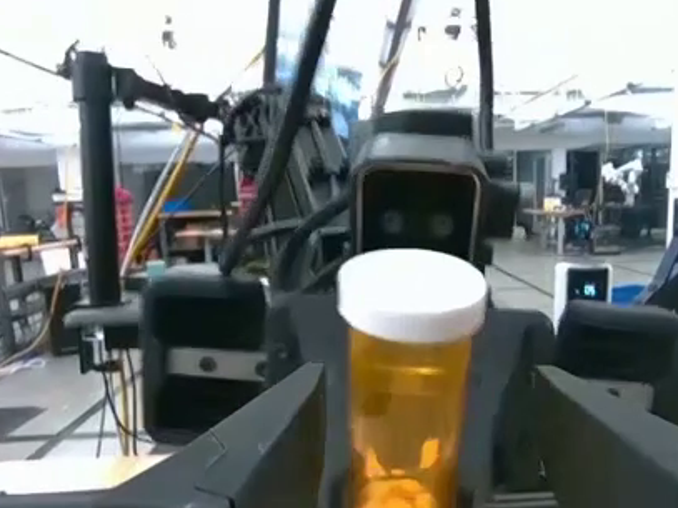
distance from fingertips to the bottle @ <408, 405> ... 6 millimetres.
